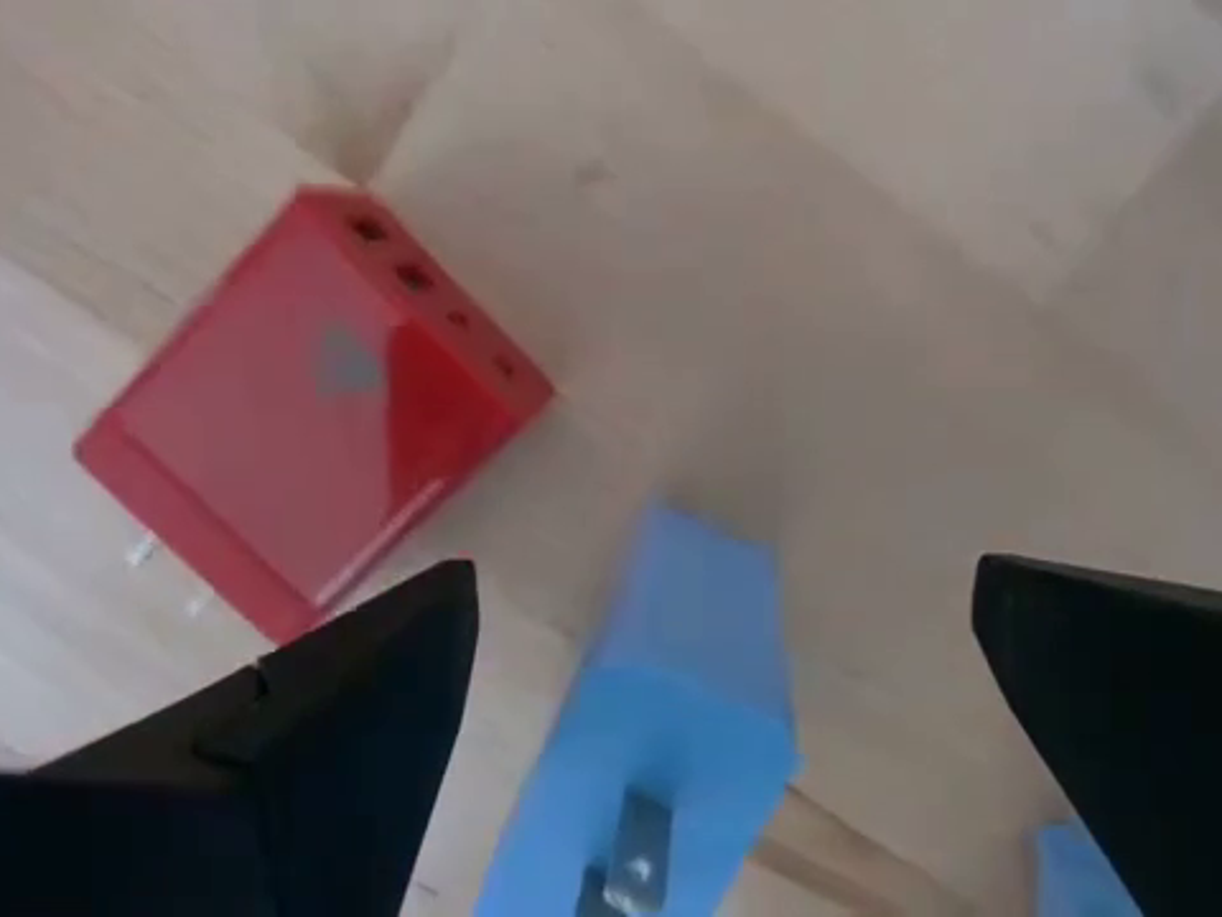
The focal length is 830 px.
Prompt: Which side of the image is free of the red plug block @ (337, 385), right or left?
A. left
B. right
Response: B

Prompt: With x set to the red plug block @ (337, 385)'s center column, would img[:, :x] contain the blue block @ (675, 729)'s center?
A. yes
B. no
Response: B

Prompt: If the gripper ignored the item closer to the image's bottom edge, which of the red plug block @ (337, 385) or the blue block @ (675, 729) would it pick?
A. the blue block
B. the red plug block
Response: B

